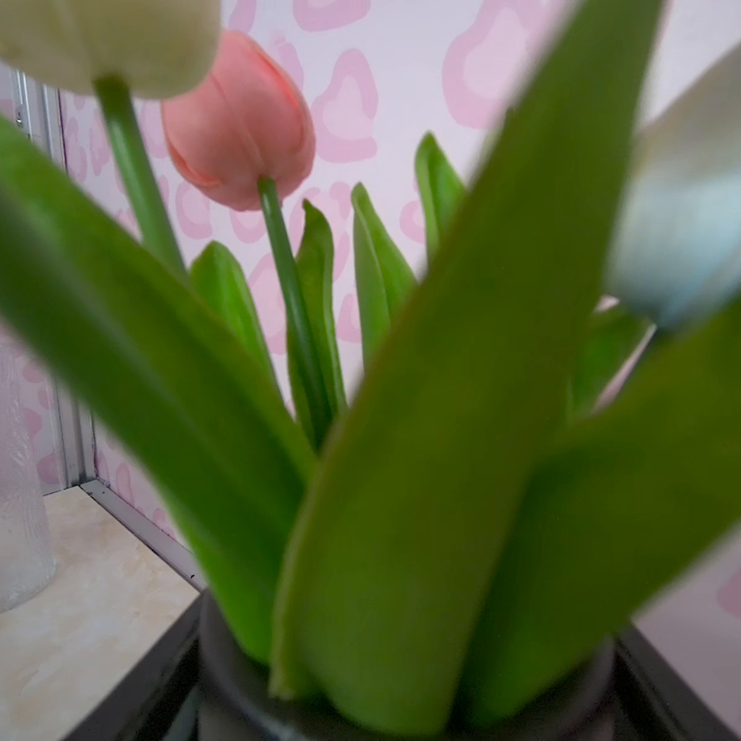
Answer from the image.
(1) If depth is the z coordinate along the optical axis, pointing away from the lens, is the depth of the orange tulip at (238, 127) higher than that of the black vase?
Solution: yes
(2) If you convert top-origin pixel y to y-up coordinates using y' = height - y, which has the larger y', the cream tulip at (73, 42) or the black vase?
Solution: the cream tulip
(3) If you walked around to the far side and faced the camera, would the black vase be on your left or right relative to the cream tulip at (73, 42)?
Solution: left
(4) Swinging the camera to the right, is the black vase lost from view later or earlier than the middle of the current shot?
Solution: earlier
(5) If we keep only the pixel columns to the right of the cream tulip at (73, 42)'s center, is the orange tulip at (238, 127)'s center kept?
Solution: yes
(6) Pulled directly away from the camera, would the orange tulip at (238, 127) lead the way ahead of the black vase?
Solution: yes
